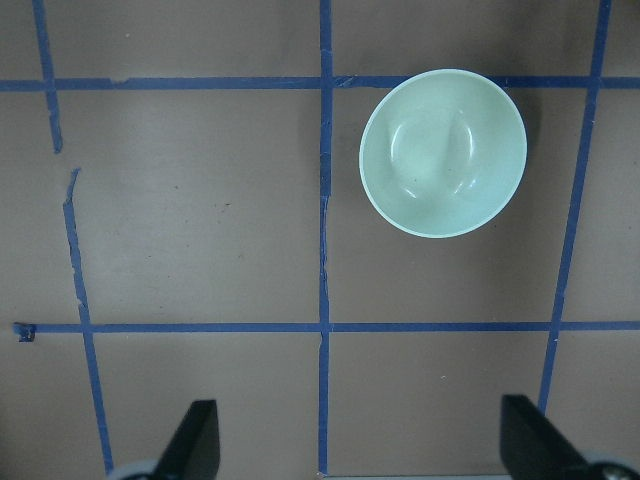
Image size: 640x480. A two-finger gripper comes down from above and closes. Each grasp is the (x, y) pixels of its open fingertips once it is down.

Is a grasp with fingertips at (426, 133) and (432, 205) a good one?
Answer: No

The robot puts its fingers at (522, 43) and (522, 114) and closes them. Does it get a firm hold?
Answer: No

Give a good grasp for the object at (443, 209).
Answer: [[446, 129], [480, 67]]

